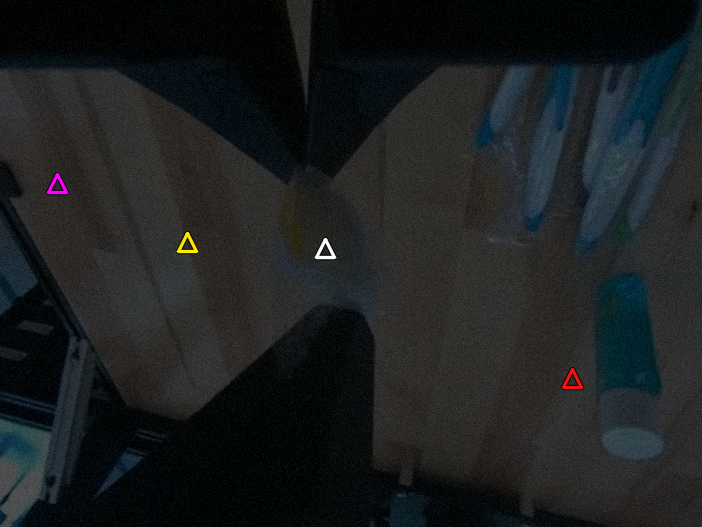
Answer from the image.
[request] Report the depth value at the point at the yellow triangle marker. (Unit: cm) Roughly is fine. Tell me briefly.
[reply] Roughly 32 centimeters from the viewpoint.
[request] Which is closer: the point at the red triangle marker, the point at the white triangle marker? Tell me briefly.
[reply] Should be the point at the white triangle marker.
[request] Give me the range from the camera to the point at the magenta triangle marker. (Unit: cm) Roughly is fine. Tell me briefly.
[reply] Estimated at 31 centimeters.
